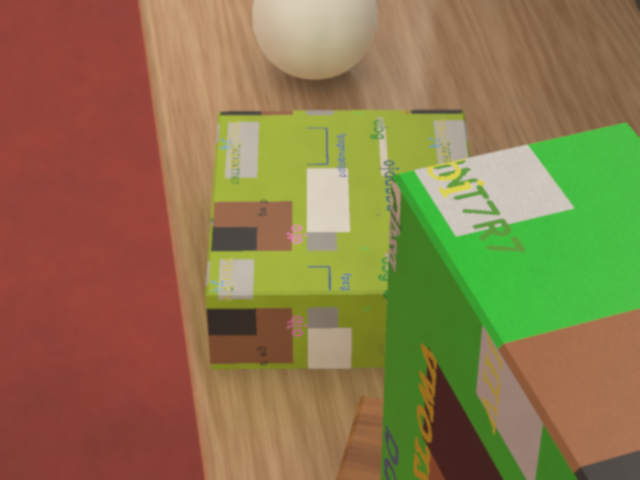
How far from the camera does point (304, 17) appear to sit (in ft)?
1.632

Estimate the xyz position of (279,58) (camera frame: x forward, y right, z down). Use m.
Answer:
(0.510, -0.014, -0.061)

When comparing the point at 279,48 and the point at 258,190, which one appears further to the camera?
the point at 279,48

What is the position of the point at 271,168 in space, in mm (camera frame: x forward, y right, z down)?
(443, -14, -21)

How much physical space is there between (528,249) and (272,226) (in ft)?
0.730

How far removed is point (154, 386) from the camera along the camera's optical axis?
5.055 ft

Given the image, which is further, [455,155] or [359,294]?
[455,155]

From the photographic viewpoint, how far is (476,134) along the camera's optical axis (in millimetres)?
504

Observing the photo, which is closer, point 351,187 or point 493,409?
point 493,409

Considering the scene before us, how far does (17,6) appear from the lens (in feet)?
6.803

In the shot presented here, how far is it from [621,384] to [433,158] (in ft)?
0.864

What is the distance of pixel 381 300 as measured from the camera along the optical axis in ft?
1.330

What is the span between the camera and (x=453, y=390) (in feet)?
0.697

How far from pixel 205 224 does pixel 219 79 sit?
0.077m

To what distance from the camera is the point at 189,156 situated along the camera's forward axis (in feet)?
1.625

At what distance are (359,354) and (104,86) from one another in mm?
1557

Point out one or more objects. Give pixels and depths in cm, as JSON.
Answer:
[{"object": "box", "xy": [310, 231], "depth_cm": 42.2}]

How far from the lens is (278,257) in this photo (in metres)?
0.414
